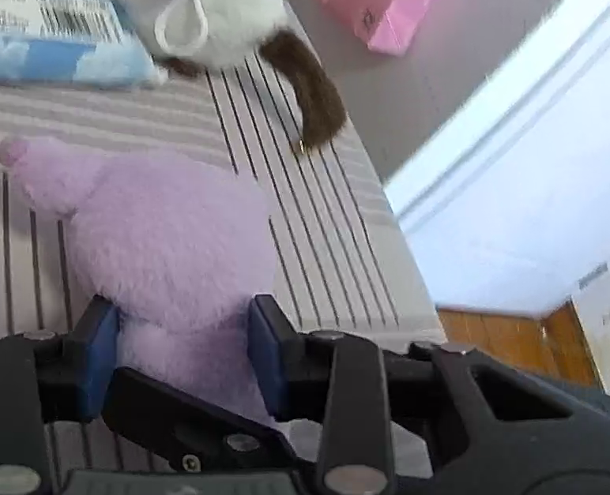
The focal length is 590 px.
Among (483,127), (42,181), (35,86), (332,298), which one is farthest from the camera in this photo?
(483,127)

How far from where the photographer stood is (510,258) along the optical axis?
128.7 cm

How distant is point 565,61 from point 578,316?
1054 millimetres

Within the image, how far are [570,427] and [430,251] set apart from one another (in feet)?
3.62

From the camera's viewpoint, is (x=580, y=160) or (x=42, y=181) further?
(x=580, y=160)

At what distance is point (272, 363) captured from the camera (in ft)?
0.40

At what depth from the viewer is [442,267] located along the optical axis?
4.040ft

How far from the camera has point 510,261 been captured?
130.8cm

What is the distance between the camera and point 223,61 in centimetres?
27.4

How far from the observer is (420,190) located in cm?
97.4

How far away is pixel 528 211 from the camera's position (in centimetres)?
112.4

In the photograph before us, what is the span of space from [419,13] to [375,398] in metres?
0.87

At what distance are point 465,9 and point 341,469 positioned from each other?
2.829 feet

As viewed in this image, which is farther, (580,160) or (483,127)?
(580,160)

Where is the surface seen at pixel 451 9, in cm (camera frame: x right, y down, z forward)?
(23.5, -34.8, 82.6)

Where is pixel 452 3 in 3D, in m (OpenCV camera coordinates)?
(0.238, -0.358, 0.827)

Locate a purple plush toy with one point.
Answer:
(167,230)

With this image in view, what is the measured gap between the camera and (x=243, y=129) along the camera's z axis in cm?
28.7
